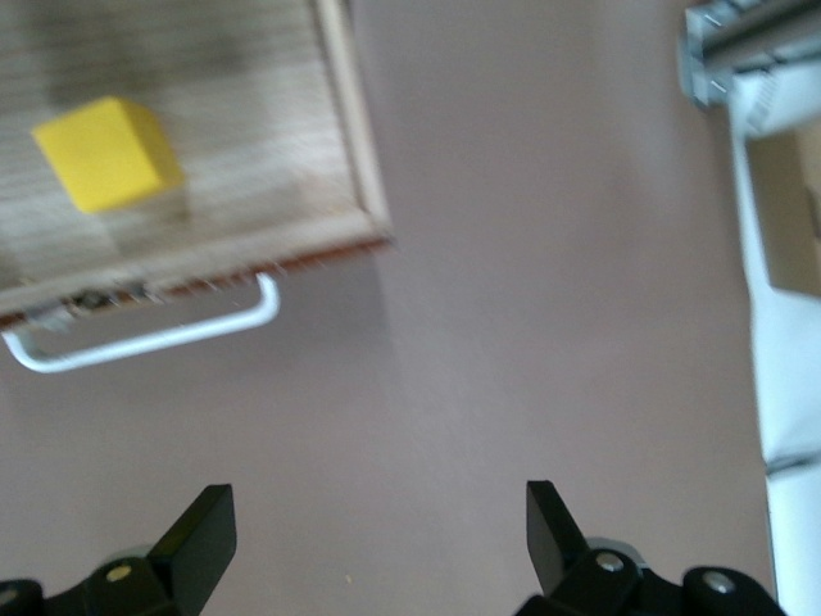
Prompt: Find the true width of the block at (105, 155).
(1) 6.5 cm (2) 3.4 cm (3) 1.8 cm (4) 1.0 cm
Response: 1

